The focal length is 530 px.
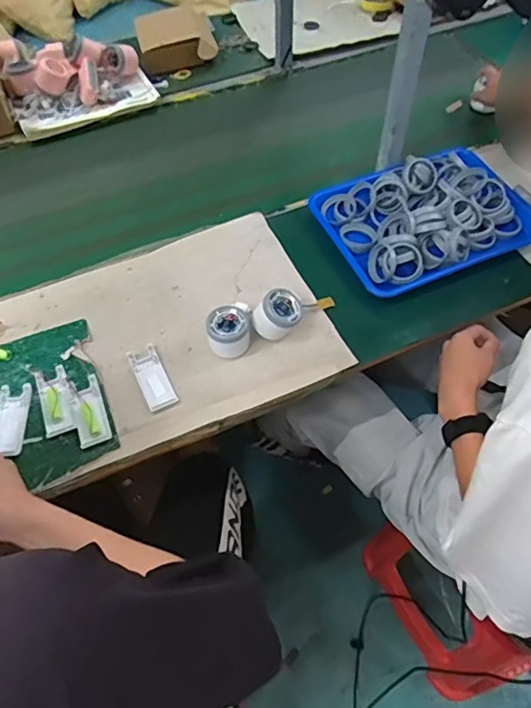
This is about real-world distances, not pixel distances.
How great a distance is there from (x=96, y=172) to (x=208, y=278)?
38.9cm

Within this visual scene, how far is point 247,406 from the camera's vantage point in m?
0.717

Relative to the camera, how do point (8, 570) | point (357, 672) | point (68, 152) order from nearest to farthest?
point (8, 570) < point (68, 152) < point (357, 672)

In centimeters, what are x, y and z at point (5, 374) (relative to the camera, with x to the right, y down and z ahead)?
(-37.0, 2.9, 75.5)

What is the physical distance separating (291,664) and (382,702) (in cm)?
21.3

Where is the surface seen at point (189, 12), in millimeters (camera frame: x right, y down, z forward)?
(-175, -786, 1222)

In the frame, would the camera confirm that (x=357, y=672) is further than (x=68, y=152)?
Yes

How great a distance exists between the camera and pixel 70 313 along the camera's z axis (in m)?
0.828

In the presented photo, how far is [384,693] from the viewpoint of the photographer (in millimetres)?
1180

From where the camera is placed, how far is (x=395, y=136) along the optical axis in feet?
3.035

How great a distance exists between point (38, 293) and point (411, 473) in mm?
649

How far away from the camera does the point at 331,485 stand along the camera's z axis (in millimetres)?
1447

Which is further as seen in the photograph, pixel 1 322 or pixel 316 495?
pixel 316 495

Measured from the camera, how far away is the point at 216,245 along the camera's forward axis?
896 millimetres

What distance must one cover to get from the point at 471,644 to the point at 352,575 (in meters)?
0.333

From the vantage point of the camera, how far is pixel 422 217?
861 millimetres

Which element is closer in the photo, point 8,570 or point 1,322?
point 8,570

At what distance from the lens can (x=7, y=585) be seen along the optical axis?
0.272m

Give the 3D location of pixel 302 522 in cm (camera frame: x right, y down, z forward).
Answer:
(9.8, 45.2, 142.1)

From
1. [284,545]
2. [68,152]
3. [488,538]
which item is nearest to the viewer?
[488,538]

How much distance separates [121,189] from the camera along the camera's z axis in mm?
1060

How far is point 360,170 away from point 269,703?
1137mm

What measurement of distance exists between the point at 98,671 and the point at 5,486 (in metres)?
0.316
